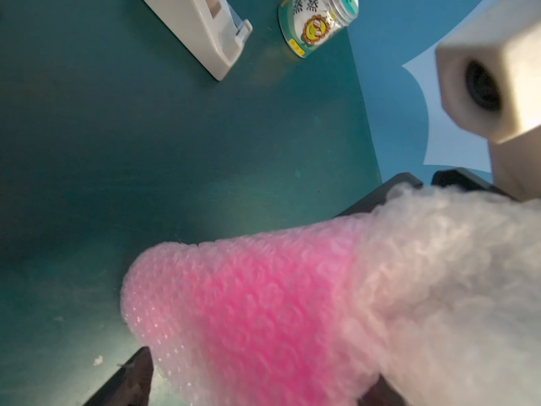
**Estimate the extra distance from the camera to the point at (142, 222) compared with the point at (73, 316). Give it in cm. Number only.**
3.9

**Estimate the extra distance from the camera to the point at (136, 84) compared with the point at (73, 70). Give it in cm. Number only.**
3.1

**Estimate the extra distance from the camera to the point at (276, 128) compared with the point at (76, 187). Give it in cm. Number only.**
16.1

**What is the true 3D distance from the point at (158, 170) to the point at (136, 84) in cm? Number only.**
7.1

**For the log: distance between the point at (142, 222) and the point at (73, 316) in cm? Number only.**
7.5

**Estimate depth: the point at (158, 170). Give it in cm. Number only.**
19.3

